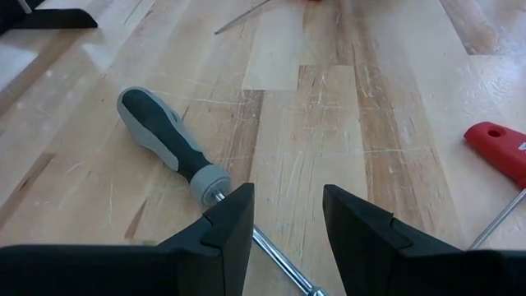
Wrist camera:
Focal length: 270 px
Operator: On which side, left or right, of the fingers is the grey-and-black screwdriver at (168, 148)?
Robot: Confirmed: left.
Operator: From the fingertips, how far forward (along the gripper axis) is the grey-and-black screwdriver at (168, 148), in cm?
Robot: That'd be 5.0 centimeters.
